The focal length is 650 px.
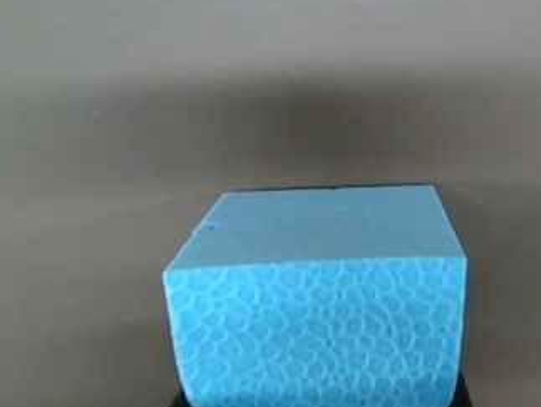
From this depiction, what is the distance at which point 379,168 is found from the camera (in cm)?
18.8

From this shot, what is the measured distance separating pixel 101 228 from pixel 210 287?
79 millimetres

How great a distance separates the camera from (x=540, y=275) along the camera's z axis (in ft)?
0.628

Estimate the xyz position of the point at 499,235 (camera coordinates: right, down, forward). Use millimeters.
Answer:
(69, 10, 189)

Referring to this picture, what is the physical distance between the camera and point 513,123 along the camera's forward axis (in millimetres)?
179

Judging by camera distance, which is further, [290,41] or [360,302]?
[290,41]

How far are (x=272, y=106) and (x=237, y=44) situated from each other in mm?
20

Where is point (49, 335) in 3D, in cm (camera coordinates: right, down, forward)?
(-6.7, 4.0, 21.4)

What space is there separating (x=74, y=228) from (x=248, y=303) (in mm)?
89

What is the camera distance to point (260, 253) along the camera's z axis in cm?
13.5

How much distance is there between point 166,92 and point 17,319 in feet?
0.279

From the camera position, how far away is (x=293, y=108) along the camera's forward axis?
0.186m

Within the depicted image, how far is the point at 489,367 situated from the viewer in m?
0.202

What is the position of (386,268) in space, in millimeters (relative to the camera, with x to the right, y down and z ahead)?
(23, 13, 127)

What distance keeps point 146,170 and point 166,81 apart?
0.027 m

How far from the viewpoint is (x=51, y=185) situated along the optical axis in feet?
0.655

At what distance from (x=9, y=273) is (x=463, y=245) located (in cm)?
13.7

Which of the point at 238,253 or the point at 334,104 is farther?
the point at 334,104

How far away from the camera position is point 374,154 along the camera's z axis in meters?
0.187

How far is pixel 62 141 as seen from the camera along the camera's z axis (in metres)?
0.196

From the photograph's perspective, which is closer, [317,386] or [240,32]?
[317,386]
